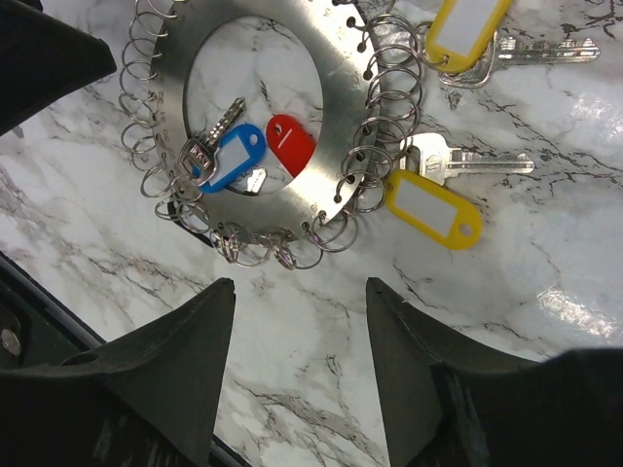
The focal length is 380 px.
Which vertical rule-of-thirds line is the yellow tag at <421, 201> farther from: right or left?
Left.
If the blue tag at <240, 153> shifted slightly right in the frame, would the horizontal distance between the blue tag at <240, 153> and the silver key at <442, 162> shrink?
Yes.
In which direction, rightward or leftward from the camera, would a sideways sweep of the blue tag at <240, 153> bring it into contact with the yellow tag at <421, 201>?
Rightward.
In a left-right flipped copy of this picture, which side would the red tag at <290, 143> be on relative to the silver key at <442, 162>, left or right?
Right.
